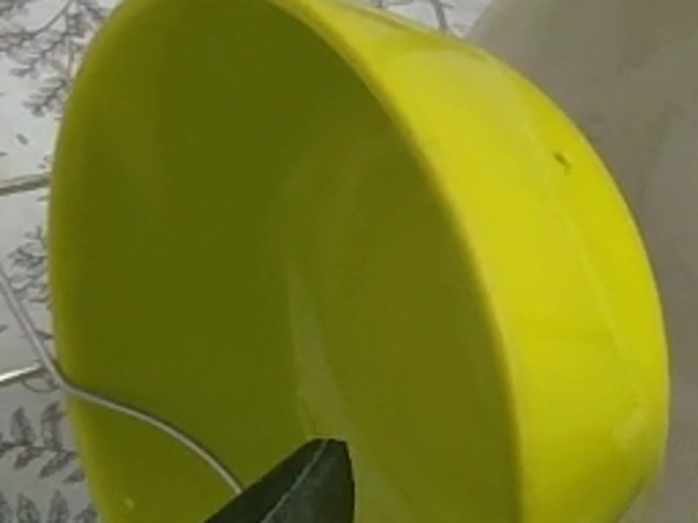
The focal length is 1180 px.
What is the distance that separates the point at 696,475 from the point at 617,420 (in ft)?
0.26

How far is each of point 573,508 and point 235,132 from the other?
0.09 metres

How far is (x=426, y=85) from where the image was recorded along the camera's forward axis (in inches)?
5.14

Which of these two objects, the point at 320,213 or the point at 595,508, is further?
the point at 320,213

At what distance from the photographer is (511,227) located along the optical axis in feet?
0.41

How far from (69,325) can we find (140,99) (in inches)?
1.70

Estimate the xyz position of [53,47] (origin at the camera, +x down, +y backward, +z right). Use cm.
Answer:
(-5.6, -33.0, -7.6)

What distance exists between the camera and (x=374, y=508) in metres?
0.19

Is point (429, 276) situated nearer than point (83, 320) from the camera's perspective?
Yes

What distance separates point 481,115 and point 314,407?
8.1 cm

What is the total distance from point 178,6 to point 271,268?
5.2 centimetres

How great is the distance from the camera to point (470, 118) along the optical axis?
0.429 ft

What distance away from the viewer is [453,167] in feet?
0.40

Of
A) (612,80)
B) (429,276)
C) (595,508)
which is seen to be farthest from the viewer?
(612,80)

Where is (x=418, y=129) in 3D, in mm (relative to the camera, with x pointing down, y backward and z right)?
(-14, -123, 8)

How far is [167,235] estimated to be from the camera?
19.9 centimetres

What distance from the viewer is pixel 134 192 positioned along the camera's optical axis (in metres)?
0.20

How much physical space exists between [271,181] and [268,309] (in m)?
0.02

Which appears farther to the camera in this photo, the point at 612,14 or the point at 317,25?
the point at 612,14

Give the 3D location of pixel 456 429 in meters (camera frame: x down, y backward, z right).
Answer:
(0.025, -0.176, 0.017)

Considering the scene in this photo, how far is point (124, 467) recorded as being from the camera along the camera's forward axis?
20.5 cm

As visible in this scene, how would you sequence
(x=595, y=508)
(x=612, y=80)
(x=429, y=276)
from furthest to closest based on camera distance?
(x=612, y=80)
(x=429, y=276)
(x=595, y=508)

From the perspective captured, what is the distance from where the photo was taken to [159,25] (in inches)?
6.65
